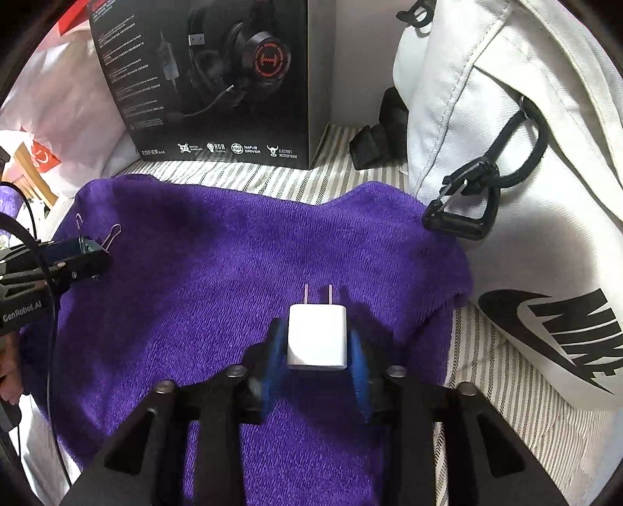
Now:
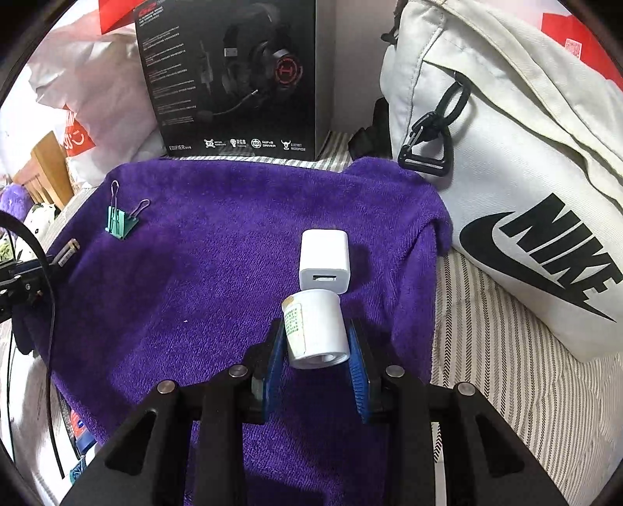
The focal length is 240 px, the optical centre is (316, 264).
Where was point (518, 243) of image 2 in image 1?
[543, 323]
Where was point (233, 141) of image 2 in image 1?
[210, 146]
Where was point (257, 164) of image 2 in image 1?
[233, 195]
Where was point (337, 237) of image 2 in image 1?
[334, 316]
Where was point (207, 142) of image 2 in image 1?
[182, 147]
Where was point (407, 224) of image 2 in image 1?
[421, 292]
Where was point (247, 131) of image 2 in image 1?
[225, 135]
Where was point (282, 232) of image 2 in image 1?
[267, 284]
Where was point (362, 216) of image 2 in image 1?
[366, 268]
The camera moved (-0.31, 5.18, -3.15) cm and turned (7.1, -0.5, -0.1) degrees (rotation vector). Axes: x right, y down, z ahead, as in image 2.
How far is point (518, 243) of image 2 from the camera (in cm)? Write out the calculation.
In image 1: (543, 323)
Lens distortion: too large to triangulate
Estimated depth ≈ 10.5 cm
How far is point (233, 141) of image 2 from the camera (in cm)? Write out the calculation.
In image 1: (210, 146)
Lens distortion: too large to triangulate
Estimated depth ≈ 23.1 cm
